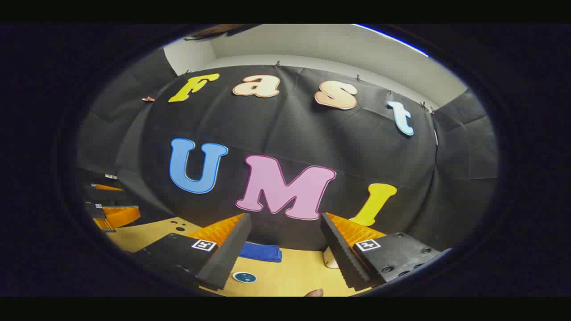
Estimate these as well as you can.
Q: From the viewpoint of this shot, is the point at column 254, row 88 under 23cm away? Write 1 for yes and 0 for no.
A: 0
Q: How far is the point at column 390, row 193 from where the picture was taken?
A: about 52.5cm
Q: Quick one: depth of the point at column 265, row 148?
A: about 52.8cm
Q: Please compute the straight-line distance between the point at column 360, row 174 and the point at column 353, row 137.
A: about 19.1cm
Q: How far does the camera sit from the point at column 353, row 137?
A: about 51.6cm
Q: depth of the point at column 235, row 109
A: about 51.2cm
